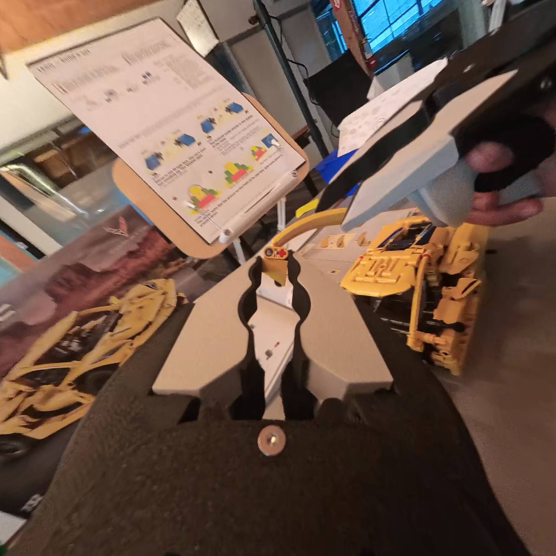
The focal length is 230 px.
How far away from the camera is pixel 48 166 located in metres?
3.09

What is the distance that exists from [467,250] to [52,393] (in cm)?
52.1

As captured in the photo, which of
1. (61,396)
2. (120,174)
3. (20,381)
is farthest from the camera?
(120,174)

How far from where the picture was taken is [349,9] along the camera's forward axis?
10.585 feet

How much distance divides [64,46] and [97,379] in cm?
438.5

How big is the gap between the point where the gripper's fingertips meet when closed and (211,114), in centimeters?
46.8

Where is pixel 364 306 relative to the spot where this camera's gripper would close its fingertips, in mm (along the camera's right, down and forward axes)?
(35, 26, -60)

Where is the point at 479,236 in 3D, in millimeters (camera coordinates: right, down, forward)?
(186, -38, 216)

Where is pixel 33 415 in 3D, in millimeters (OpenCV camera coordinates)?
(-318, 180, 304)

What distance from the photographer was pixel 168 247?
42.0 centimetres

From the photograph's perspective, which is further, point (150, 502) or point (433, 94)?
point (433, 94)

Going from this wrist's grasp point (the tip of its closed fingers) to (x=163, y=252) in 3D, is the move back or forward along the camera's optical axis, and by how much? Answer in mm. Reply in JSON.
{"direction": "forward", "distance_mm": 261}

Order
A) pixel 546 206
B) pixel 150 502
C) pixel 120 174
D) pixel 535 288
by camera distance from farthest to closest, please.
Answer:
pixel 120 174 → pixel 546 206 → pixel 535 288 → pixel 150 502

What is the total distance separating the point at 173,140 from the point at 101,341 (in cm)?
37.3

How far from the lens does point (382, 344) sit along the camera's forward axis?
0.252ft

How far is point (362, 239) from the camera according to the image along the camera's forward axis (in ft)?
1.33

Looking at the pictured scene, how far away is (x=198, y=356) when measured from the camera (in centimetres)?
7.2

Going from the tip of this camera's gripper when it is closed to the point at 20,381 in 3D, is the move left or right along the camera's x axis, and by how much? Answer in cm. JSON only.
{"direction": "left", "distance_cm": 33.0}

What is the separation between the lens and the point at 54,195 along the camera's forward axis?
122.07 inches

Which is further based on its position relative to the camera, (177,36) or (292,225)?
(177,36)

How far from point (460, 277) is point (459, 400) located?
0.328 ft

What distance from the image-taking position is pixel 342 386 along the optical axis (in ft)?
0.21

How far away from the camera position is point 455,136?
0.11m

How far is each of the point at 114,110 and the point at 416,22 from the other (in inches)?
296.47

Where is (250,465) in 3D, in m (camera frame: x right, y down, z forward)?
(-0.006, 0.037, 0.046)

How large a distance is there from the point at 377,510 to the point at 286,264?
0.367 ft

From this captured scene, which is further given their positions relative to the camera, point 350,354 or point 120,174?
point 120,174
